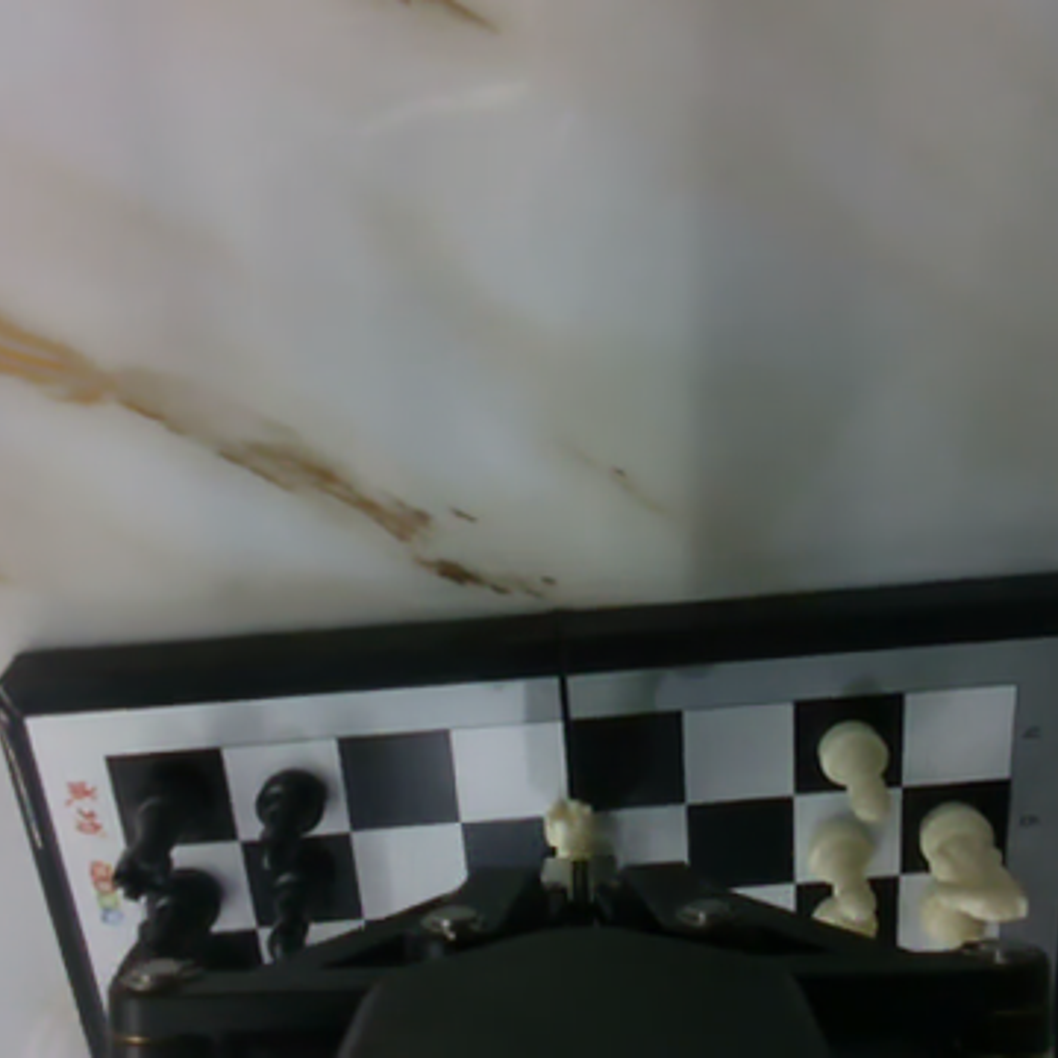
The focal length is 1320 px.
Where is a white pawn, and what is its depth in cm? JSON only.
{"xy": [853, 753], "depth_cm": 25.6}
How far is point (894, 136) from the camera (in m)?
0.23
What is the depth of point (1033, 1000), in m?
0.12
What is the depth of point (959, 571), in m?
0.26
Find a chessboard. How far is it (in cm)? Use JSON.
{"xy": [650, 709], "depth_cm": 25.7}
